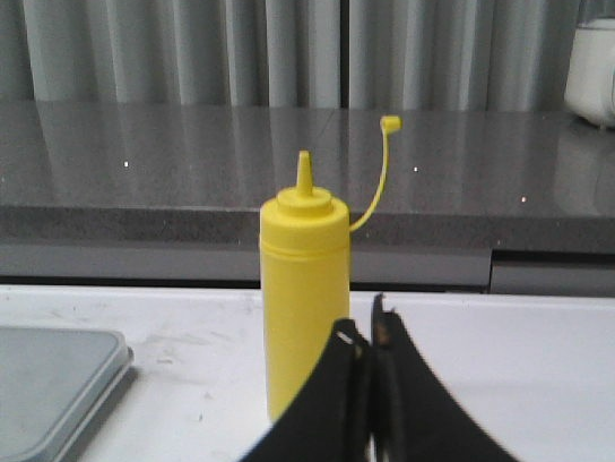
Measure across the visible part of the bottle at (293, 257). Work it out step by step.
Actual size ≈ 6.4 cm
Edge pixels: (260, 248), (350, 272)
Size in pixels = sqrt((350 - 260)^2 + (272 - 248)^2) = 93 px
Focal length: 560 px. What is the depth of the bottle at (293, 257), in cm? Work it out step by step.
Depth = focal length * actual size / size in pixels = 560 * 6.4 / 93 = 38.5 cm
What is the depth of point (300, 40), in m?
1.155
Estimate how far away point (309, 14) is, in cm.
112.9
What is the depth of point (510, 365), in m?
0.490
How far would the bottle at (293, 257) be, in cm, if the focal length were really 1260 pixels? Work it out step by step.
Depth = focal length * actual size / size in pixels = 1260 * 6.4 / 93 = 86.7 cm
